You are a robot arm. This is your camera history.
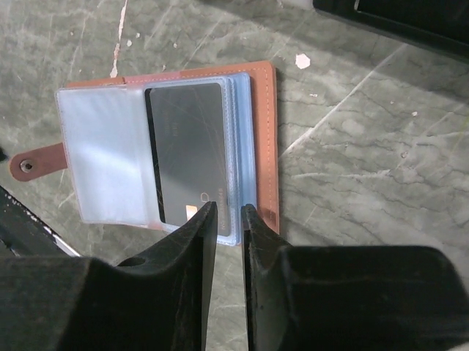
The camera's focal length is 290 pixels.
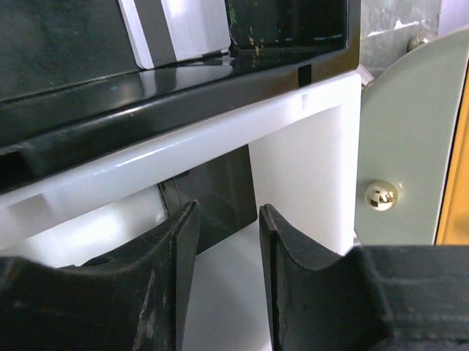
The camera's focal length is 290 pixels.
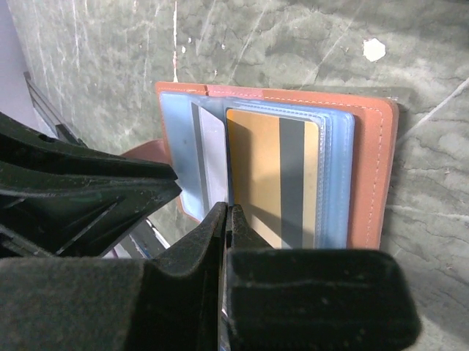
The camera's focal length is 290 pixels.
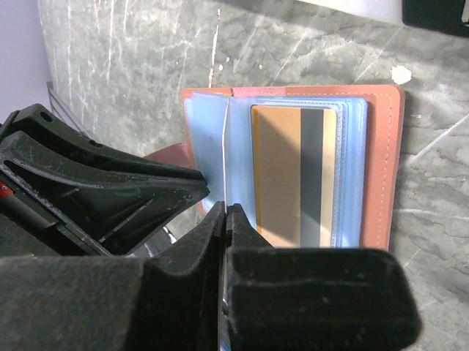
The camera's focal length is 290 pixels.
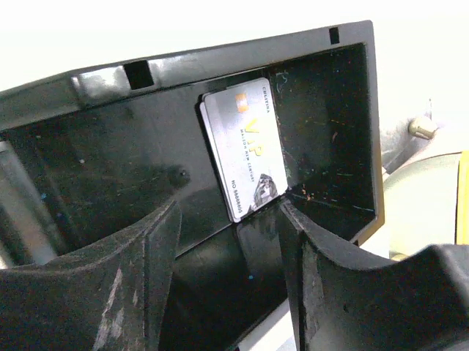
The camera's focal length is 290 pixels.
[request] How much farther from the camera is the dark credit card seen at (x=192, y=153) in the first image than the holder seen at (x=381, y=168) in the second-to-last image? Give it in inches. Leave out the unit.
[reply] 1.8
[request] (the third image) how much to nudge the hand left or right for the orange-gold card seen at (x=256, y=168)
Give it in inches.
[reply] right by 0.4
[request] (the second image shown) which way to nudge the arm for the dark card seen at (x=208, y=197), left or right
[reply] left
